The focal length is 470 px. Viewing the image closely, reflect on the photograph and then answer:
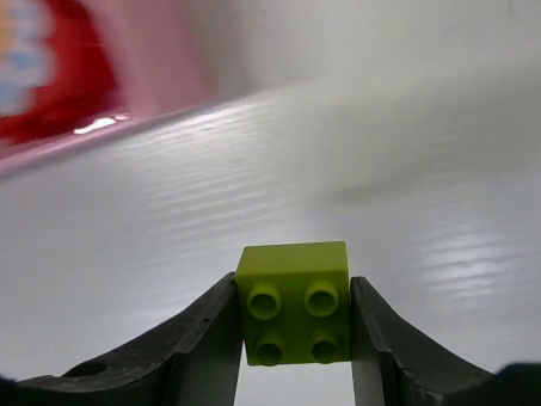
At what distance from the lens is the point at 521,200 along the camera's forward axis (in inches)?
7.15

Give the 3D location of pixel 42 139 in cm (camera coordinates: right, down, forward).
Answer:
(-9.1, -2.5, 19.7)

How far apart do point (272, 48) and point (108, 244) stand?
0.110 meters

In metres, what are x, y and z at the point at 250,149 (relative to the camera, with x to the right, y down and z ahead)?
(-0.008, -0.021, 0.192)

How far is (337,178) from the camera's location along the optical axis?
190 mm

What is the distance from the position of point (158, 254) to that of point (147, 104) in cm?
6.5

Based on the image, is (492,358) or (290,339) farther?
(492,358)

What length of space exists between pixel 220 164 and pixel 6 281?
0.385ft

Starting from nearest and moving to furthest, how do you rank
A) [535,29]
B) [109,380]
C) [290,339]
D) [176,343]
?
[109,380] < [176,343] < [290,339] < [535,29]

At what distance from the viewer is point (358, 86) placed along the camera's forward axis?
0.588ft

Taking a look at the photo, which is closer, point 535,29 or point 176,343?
point 176,343

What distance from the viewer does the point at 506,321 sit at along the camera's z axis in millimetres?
197

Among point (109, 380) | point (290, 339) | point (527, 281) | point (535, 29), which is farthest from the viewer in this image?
point (527, 281)

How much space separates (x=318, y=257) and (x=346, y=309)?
0.67 inches

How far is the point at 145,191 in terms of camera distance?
0.203m

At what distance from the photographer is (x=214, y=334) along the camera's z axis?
101 mm

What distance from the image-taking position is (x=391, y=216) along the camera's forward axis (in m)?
0.191

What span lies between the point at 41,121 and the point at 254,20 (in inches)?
3.29

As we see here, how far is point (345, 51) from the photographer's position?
0.580 ft

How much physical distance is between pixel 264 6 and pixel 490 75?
8.8cm

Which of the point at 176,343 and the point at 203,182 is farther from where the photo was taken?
the point at 203,182

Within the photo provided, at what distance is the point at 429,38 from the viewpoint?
0.171m

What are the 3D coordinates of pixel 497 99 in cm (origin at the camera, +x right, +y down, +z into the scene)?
(8.7, -4.0, 17.3)
